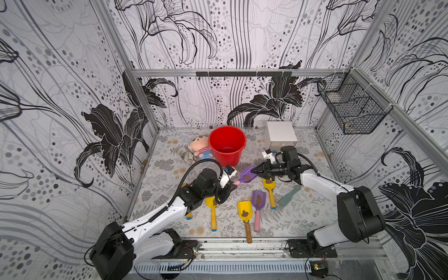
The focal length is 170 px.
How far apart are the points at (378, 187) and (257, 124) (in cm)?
75.0
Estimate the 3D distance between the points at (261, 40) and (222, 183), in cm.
70.1
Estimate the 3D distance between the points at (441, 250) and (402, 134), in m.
0.396
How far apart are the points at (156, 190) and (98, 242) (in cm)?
52.2
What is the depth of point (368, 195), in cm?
46.0
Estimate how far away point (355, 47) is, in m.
0.858
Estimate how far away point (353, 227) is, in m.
0.439
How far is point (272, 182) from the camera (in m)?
0.951
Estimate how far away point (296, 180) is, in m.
0.671
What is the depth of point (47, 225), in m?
0.531
